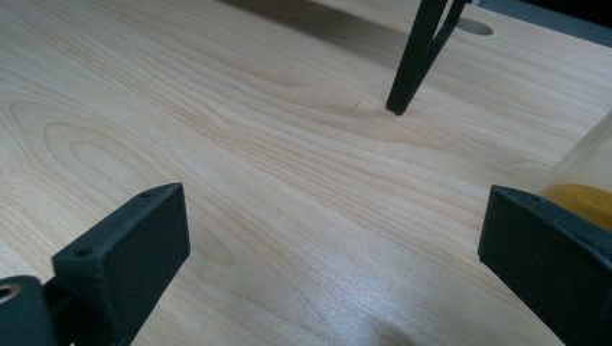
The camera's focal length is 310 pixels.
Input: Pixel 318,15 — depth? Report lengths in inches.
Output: Its depth is about 14.9 in.
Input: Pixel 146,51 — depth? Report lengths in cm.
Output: Its depth is about 26.9 cm.
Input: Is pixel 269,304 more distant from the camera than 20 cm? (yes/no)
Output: no
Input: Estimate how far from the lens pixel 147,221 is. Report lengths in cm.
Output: Estimated at 7.2 cm.
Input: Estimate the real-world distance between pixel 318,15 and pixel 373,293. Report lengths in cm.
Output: I'd say 34.1 cm.
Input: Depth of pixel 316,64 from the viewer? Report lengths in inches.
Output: Somewhere near 11.5 in.
